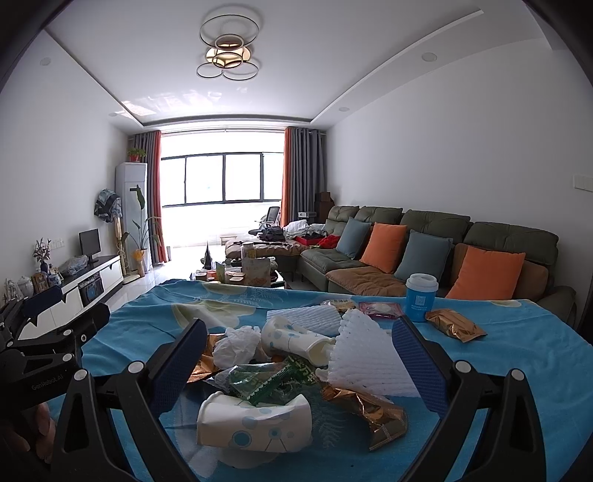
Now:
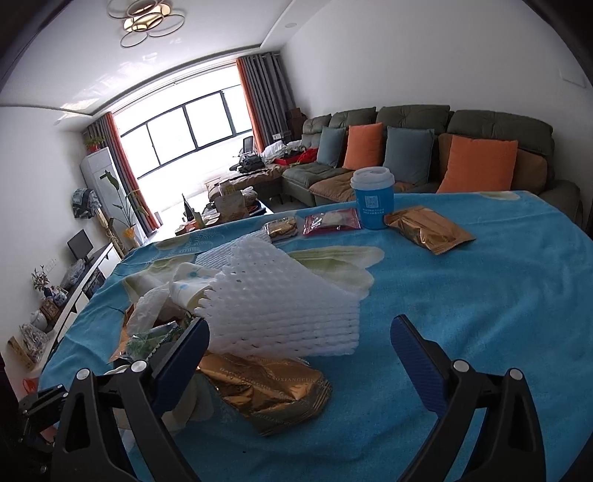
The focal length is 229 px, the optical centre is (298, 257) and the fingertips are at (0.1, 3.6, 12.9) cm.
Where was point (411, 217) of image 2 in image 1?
[445, 315]
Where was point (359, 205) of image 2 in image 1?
[408, 301]
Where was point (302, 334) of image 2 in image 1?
[396, 380]
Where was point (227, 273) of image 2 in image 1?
[346, 332]
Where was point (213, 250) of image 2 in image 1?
[285, 311]
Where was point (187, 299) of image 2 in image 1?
[306, 346]
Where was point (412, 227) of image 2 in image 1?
[446, 323]
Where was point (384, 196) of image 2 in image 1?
[429, 298]
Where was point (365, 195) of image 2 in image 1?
[417, 295]
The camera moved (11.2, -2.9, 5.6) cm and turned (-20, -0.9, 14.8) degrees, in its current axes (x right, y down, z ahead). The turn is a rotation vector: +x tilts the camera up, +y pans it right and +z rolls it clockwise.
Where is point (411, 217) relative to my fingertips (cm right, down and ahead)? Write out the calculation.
Match in image 1: (445, 315)
Lens distortion: too large to triangulate
Depth: about 26.0 cm
Right of the camera: about 14.2 cm
Down from the camera: about -5.0 cm
Offset = (right, down, depth) - fingertips = (14.2, -5.0, 26.0) - (0.1, 3.6, 12.9) = (14.1, -8.6, 13.1) cm
If I closed now, would that point be between the fingertips? no
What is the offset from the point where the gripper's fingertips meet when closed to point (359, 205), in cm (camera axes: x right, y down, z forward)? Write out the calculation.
Match in image 1: (408, 301)
Lens distortion: too large to triangulate
Depth: about 29.3 cm
Right of the camera: about 8.1 cm
Down from the camera: about -6.9 cm
Offset = (right, down, depth) - fingertips = (8.1, -6.9, 29.3) - (0.1, 3.6, 12.9) = (8.0, -10.5, 16.4) cm
If I closed now, would that point be between the fingertips? no
